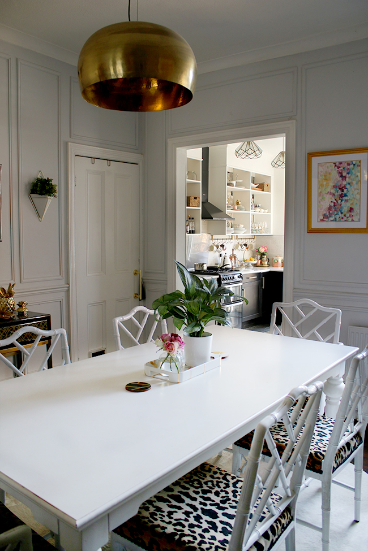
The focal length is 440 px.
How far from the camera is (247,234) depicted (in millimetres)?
7121

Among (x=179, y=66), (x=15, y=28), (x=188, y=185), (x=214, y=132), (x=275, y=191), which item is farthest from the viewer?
(x=275, y=191)

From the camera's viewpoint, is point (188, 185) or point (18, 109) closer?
point (18, 109)

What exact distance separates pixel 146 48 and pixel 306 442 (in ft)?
4.38

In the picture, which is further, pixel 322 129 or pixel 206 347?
pixel 322 129

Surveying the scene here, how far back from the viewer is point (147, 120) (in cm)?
452

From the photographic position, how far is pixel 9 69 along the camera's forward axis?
3.42 m

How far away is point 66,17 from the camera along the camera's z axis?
3186 millimetres

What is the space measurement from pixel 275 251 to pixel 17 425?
267 inches

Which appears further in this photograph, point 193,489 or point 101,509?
point 193,489

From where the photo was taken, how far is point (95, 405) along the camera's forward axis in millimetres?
1610

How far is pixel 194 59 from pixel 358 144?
7.28ft

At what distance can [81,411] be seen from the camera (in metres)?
1.56

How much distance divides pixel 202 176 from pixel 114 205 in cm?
218

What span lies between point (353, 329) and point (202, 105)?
240 cm

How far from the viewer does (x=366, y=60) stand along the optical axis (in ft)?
10.7

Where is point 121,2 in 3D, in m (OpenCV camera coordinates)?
(-0.42, -1.83, 2.97)

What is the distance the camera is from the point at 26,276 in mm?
3607

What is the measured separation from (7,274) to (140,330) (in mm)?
1385

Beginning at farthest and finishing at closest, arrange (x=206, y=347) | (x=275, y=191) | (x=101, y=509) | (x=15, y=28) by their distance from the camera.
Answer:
(x=275, y=191) > (x=15, y=28) > (x=206, y=347) > (x=101, y=509)

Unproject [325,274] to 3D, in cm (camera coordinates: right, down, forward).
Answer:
(112, 0, 352)

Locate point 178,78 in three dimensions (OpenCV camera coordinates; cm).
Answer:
(-2, -64, 145)

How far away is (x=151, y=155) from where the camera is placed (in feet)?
14.9
